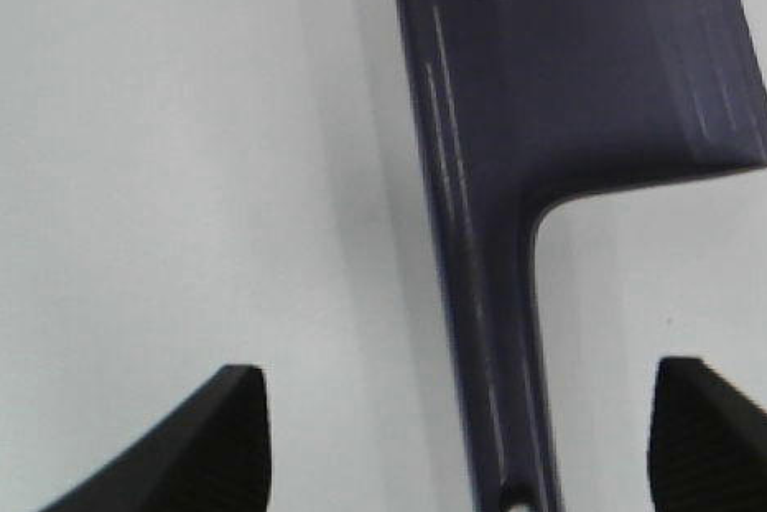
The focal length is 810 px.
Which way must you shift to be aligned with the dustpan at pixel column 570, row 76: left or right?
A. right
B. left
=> A. right
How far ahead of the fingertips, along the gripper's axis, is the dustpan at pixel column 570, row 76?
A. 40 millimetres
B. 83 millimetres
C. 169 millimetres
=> C. 169 millimetres
